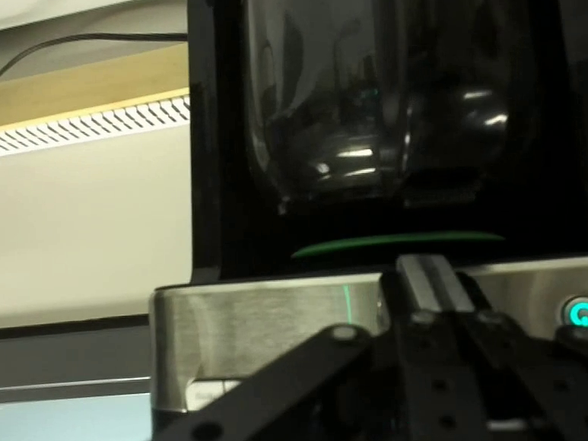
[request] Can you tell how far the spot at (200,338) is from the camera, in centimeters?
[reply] Approx. 18.4 centimeters.
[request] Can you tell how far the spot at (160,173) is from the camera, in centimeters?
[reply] Approx. 60.4 centimeters.
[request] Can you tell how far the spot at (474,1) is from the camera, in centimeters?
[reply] Approx. 18.4 centimeters.
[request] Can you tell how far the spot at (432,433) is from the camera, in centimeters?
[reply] Approx. 8.4 centimeters.
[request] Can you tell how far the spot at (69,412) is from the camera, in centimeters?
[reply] Approx. 61.9 centimeters.
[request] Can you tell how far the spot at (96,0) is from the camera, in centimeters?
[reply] Approx. 62.5 centimeters.
